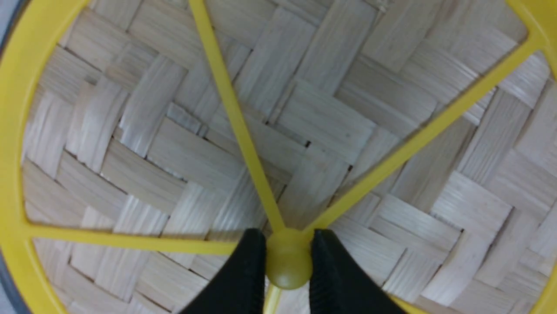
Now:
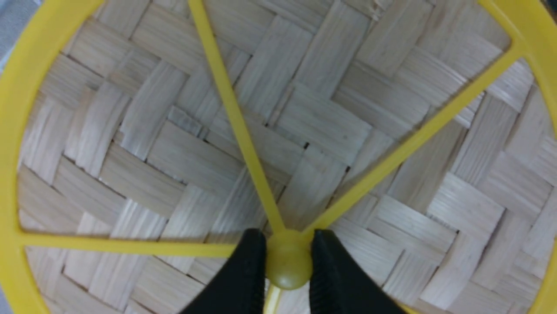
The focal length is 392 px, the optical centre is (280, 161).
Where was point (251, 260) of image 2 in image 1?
on the gripper
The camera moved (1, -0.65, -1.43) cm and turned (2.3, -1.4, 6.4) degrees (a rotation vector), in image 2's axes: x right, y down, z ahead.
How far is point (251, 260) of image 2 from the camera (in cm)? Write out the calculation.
Same point in image 1: it moves with the camera, so can't triangulate
Depth by eye ≈ 9.6 cm
